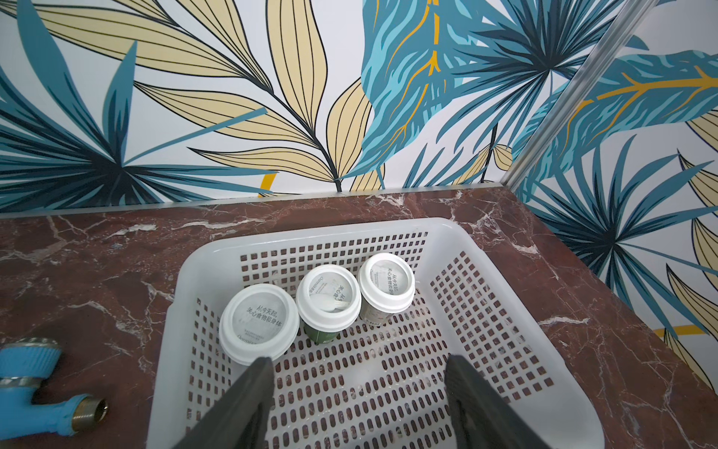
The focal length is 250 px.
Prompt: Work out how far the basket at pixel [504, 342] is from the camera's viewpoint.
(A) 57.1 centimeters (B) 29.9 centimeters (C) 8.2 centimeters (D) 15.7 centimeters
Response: (B) 29.9 centimeters

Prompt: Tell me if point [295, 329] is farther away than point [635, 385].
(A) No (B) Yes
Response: (A) No

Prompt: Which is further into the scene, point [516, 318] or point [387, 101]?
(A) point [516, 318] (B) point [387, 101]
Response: (B) point [387, 101]

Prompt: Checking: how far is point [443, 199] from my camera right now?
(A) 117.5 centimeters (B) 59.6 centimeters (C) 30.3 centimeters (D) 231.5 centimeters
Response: (B) 59.6 centimeters

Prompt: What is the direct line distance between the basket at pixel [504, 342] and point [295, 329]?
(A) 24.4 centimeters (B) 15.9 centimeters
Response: (A) 24.4 centimeters

